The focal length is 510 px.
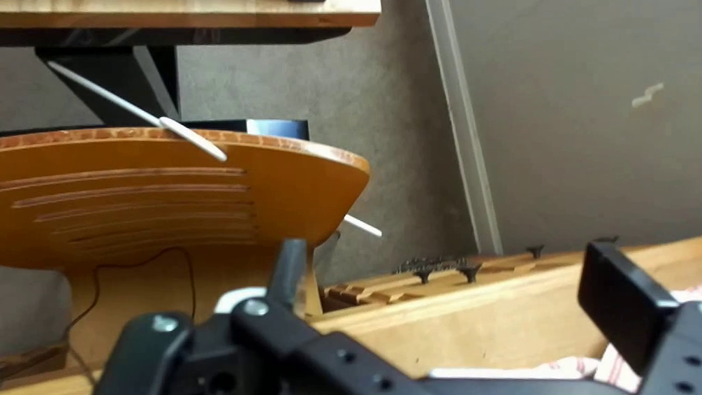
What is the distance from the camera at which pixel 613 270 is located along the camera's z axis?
0.466ft

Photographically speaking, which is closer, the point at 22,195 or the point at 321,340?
the point at 321,340

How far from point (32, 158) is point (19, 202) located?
0.284 ft

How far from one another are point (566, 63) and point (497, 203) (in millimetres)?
385

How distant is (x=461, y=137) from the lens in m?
1.282

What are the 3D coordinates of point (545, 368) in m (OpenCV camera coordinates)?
(0.172, 0.151, 0.454)

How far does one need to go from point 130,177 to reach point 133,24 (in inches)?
5.83

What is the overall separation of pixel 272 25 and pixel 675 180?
56.2cm

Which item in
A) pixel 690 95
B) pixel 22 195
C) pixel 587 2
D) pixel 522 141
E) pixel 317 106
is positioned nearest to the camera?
pixel 22 195

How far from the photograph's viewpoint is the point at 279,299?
123mm

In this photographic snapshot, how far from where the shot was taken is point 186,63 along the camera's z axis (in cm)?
119.6

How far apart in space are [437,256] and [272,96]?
0.562m

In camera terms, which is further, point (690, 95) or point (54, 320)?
point (54, 320)

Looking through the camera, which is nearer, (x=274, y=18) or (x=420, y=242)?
(x=274, y=18)

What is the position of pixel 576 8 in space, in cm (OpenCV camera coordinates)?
(36.0, -30.2, 82.9)

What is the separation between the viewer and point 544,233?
3.303ft

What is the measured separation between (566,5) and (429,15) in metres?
0.533

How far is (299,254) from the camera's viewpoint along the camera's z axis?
144 mm

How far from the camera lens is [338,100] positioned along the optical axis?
1.264m

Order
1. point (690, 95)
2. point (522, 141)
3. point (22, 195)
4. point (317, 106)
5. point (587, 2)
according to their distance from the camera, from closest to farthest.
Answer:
point (22, 195), point (690, 95), point (587, 2), point (522, 141), point (317, 106)

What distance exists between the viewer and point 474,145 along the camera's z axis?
1.227 m

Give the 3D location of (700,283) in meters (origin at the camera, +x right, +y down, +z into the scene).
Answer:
(0.349, 0.086, 0.517)

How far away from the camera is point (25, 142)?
1.200 ft
